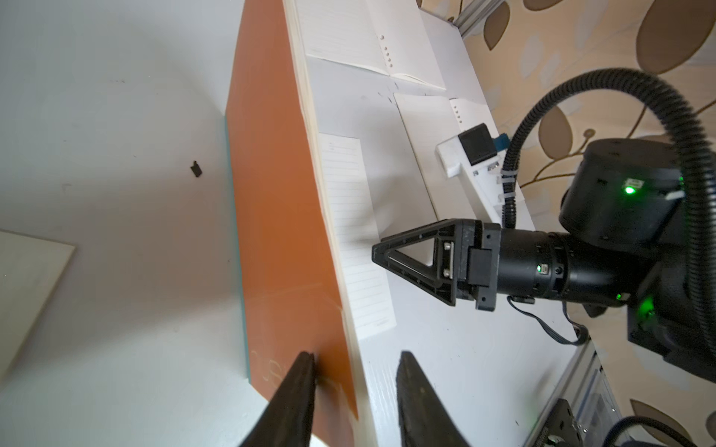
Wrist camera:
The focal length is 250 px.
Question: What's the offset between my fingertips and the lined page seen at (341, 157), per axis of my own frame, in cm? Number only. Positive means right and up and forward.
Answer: -1.8, 2.0, 23.1

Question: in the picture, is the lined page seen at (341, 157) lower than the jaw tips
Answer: no

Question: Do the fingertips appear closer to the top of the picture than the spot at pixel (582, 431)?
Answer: yes

